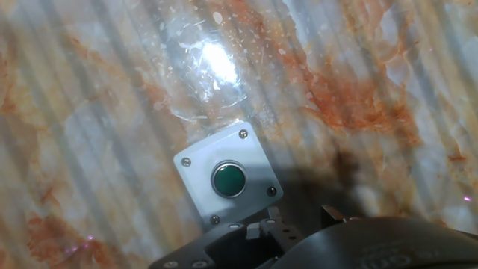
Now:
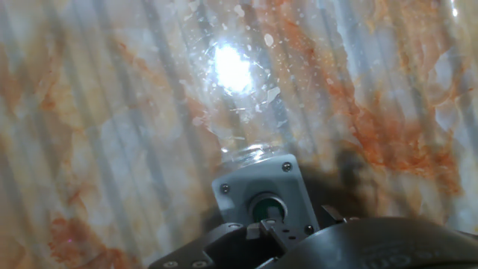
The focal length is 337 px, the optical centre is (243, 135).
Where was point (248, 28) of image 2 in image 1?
[196, 8]
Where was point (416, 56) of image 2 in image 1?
[360, 17]
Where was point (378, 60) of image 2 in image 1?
[325, 26]
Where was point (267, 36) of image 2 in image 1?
[215, 14]
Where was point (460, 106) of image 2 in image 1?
[409, 59]
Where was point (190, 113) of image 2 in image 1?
[150, 99]
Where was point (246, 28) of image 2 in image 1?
[193, 9]
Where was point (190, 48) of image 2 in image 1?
[141, 35]
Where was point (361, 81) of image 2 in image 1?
[311, 47]
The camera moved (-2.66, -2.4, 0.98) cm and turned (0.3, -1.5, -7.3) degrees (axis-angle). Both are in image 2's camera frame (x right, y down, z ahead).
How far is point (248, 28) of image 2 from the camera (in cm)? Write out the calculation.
Same point in image 1: (196, 8)
Lens distortion: small
Corrected for the turn = (196, 8) rotated by (-0.3, 1.5, 7.3) degrees = (221, 6)
Parallax in x = 221 - 248 = -27 px
Pixels from centre = 221 - 243 = -22 px
Depth = (focal length * move right - pixels from centre * move ahead) / parallax = (337 * (-2.66) - (-22) * 0.98) / (-27) = (-896.42 - (-21.56)) / (-27) = -874.86 / (-27) = 32.4 cm
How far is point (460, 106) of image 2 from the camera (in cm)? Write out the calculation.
Same point in image 1: (409, 59)
Lens distortion: small
Corrected for the turn = (409, 59) rotated by (-0.3, 1.5, 7.3) degrees = (428, 82)
Parallax in x = 428 - 460 = -32 px
Pixels from centre = 428 - 243 = 185 px
Depth = (focal length * move right - pixels from centre * move ahead) / parallax = (337 * (-2.66) - 185 * 0.98) / (-32) = (-896.42 - 181.3) / (-32) = -1077.72 / (-32) = 33.7 cm
